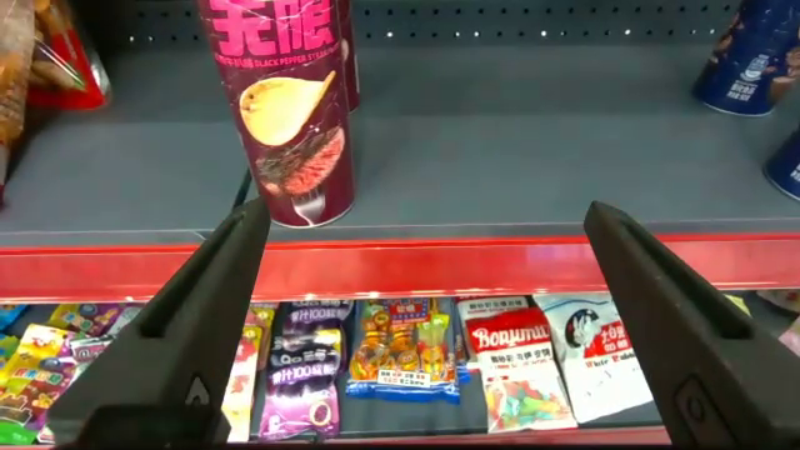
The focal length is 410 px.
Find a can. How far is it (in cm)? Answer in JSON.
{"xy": [273, 38], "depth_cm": 18.7}
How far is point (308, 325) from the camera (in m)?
0.650
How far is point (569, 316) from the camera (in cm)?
63.0
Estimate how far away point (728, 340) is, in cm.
7.5
